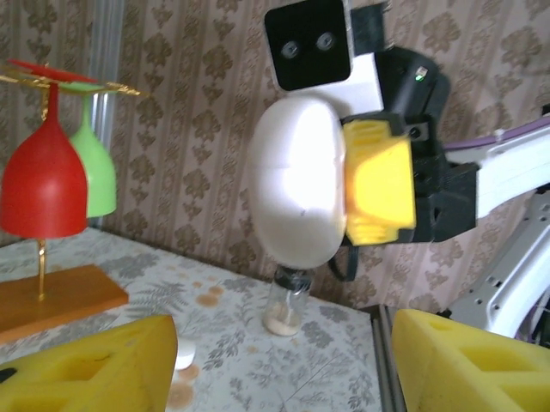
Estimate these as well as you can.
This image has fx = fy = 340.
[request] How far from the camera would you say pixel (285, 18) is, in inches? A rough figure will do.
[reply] ~7 inches
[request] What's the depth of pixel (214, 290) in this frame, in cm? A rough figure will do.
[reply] ~65 centimeters
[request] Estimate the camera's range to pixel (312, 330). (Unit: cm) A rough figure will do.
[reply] ~59 centimeters
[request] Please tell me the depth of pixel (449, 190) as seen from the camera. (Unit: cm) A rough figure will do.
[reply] ~25 centimeters
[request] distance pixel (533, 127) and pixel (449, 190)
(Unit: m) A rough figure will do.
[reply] ~0.16 meters
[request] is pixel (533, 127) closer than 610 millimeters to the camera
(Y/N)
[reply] Y
